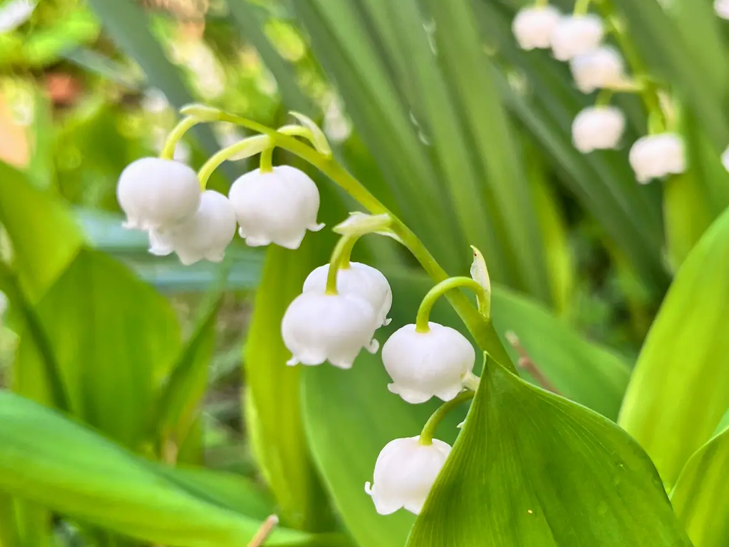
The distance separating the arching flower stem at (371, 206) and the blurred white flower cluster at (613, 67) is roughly 8.0 cm.
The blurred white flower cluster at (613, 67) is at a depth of 17.1 cm.
